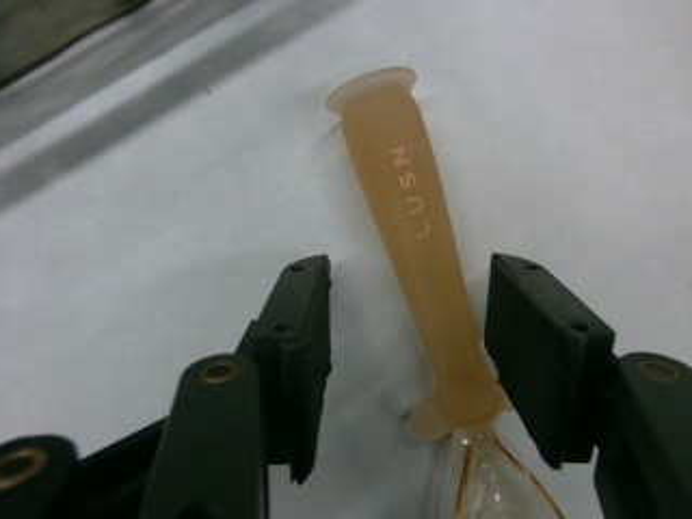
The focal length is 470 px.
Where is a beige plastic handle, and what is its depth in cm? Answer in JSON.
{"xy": [373, 102], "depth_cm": 10.1}
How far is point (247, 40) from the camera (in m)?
0.115
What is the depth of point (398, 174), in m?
0.101
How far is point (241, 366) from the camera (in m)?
0.067
